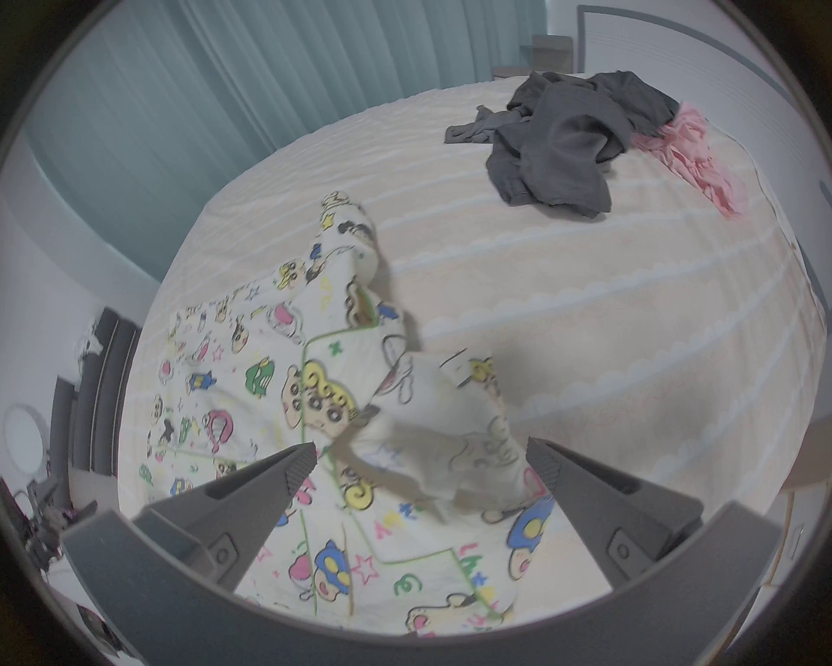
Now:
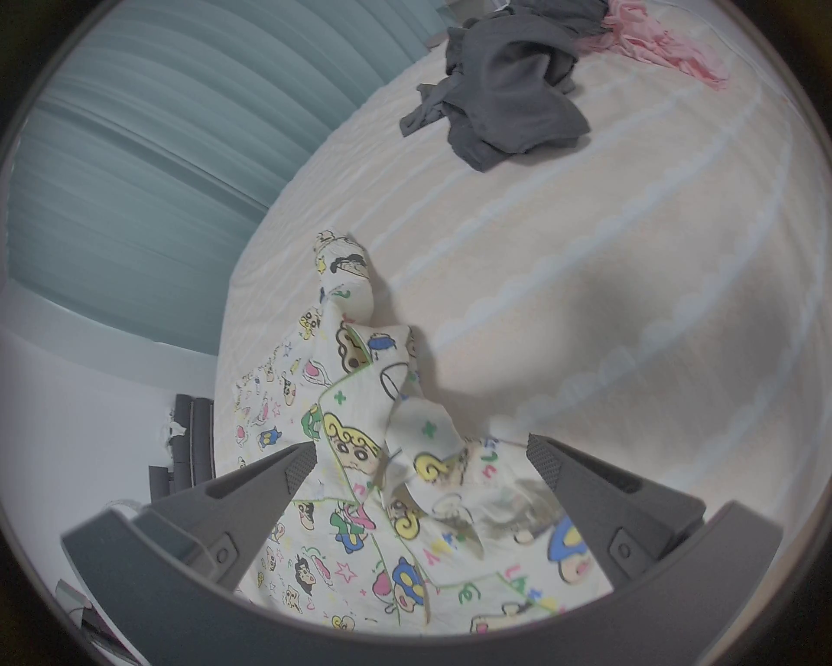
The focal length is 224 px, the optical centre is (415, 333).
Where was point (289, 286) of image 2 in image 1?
[274, 231]
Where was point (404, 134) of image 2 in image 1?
[446, 141]
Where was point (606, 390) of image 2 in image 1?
[564, 413]
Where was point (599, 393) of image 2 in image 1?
[557, 414]
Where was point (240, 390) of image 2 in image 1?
[179, 322]
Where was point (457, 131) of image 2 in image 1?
[498, 160]
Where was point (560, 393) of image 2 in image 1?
[526, 406]
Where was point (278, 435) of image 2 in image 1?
[212, 381]
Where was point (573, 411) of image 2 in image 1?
[534, 424]
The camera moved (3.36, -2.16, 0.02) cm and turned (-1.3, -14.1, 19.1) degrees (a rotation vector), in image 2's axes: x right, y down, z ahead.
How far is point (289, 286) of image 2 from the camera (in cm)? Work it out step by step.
In image 1: (274, 231)
Lens distortion: too large to triangulate
Depth ≈ 39.2 cm
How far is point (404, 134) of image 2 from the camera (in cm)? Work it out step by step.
In image 1: (446, 141)
Lens distortion: too large to triangulate
Depth ≈ 31.2 cm
